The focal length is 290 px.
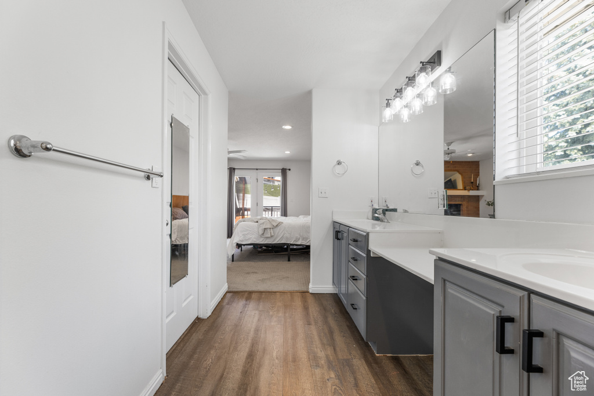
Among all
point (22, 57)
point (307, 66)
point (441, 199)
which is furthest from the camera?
point (307, 66)

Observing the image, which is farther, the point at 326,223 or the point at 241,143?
the point at 241,143

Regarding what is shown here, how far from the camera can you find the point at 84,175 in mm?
1010

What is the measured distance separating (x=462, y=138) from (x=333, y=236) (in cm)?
182

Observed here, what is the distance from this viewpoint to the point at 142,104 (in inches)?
55.2

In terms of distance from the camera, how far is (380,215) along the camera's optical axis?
9.87ft

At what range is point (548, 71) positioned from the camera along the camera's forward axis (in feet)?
4.24

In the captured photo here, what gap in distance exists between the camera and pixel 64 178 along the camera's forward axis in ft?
3.02

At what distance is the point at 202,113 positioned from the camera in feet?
8.46

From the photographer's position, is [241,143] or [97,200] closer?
[97,200]

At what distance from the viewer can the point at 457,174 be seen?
187 centimetres

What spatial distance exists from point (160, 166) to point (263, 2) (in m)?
1.30

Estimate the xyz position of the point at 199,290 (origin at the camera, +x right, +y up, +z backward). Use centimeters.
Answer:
(-86, -81, -252)

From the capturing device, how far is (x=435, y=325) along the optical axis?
41.0 inches

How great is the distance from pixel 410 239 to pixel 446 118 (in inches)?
35.6

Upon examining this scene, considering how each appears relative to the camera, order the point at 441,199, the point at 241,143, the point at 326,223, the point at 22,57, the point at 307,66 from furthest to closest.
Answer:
the point at 241,143
the point at 326,223
the point at 307,66
the point at 441,199
the point at 22,57

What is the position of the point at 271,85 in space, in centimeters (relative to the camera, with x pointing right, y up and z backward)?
(-30, 129, -328)

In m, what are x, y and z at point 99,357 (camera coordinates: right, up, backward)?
(-0.75, -0.60, -1.08)

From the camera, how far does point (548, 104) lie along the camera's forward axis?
1270 millimetres

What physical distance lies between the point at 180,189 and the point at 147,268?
781mm

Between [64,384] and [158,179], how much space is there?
0.97 metres

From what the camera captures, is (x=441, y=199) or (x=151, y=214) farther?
(x=441, y=199)

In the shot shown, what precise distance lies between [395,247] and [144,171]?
5.45ft
